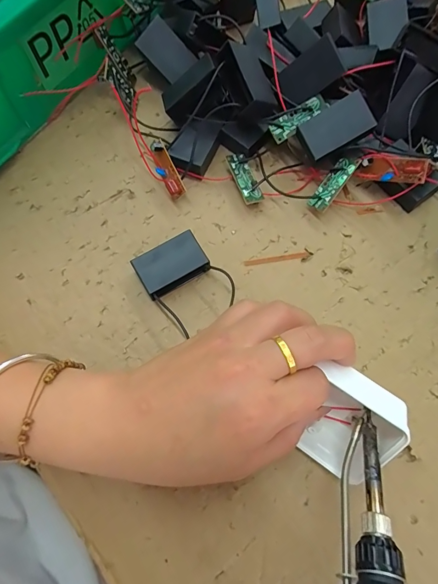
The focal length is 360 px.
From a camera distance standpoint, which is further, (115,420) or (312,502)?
(312,502)

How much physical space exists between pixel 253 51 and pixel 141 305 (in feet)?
0.677

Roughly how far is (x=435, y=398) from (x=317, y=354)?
118 millimetres

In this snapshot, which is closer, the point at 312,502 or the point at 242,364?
the point at 242,364

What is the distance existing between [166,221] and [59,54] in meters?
0.150

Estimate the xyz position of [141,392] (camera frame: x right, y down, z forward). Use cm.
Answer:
(-3.8, 5.0, 17.9)

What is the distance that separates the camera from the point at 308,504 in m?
0.216

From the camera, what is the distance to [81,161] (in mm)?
293

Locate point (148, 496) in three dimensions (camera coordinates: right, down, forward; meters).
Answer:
(-0.043, 0.124, 0.218)

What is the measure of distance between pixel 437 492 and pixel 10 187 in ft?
1.198

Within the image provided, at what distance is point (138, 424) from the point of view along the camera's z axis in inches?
6.72

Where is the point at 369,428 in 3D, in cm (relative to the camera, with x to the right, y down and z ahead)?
(8.1, 7.4, 19.4)

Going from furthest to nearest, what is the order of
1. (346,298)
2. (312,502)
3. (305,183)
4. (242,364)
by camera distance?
(305,183), (346,298), (312,502), (242,364)

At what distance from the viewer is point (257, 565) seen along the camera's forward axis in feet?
0.677

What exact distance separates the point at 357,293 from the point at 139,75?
0.265 meters

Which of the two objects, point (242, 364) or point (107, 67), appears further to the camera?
point (107, 67)

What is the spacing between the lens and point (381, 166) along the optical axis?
0.852 ft

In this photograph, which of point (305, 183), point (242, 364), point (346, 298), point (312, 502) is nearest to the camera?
point (242, 364)

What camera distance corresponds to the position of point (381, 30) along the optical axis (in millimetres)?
275

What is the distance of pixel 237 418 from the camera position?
15.7 centimetres

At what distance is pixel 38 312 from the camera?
0.255 m

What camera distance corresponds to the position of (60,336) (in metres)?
0.249

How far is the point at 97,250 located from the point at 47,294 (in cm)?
4.7
